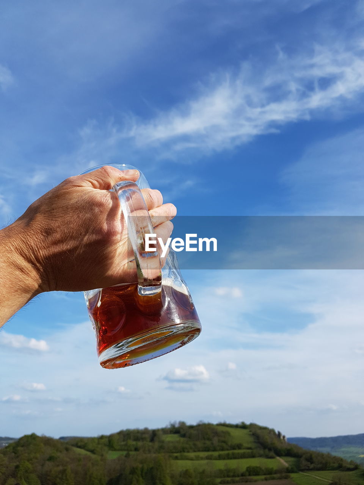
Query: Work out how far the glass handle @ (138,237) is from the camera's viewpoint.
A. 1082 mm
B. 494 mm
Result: B. 494 mm
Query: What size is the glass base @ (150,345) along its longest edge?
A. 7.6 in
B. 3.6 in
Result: B. 3.6 in
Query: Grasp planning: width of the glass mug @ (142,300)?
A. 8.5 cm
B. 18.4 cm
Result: A. 8.5 cm
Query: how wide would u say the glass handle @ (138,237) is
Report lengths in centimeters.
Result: 1.9 cm
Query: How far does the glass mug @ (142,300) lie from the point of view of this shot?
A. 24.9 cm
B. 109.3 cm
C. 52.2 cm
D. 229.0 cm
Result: C. 52.2 cm
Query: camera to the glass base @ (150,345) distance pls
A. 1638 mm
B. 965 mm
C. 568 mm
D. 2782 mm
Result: C. 568 mm
